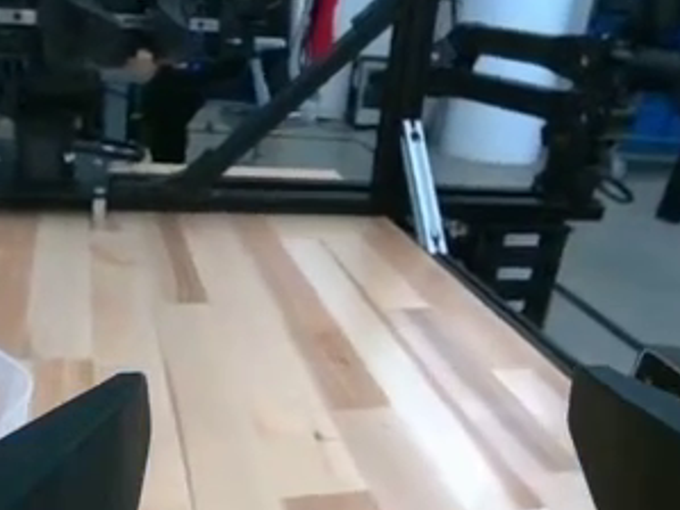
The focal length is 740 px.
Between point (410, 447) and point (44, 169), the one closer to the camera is point (410, 447).
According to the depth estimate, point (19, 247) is 58 centimeters from the camera.
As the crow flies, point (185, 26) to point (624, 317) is 216 centimeters.
